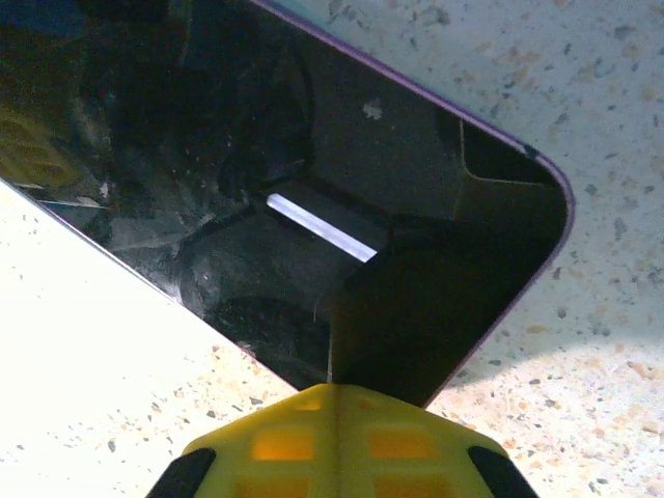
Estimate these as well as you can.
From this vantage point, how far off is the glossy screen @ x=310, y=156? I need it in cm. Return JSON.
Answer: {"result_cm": 8.8}
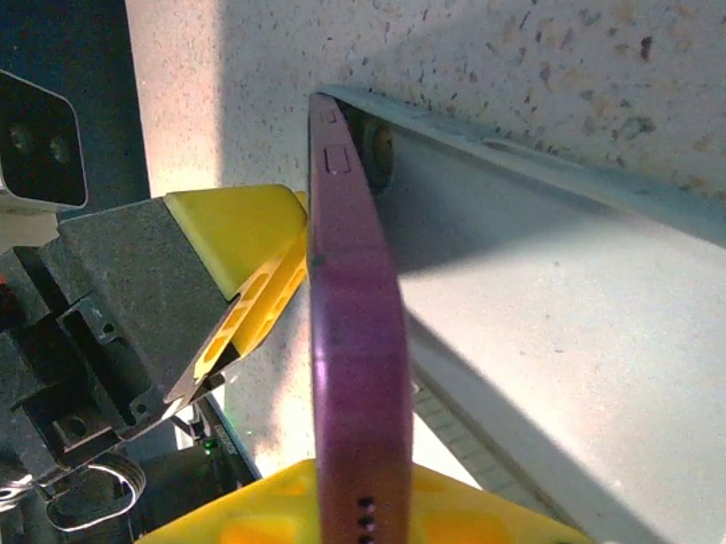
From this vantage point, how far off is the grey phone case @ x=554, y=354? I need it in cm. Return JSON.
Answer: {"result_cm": 10.5}
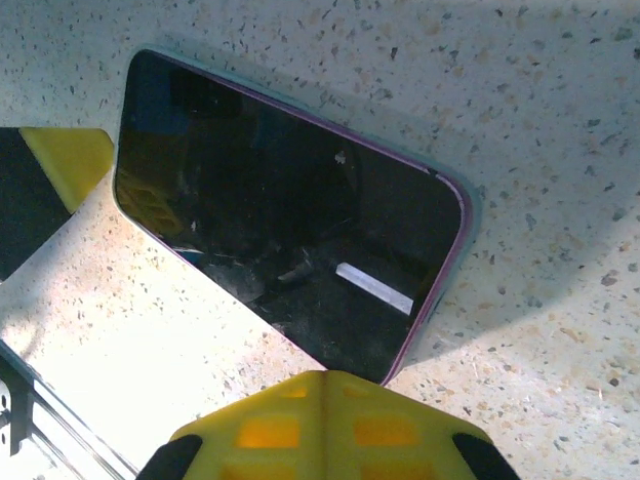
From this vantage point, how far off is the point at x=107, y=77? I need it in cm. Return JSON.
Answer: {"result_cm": 18.7}
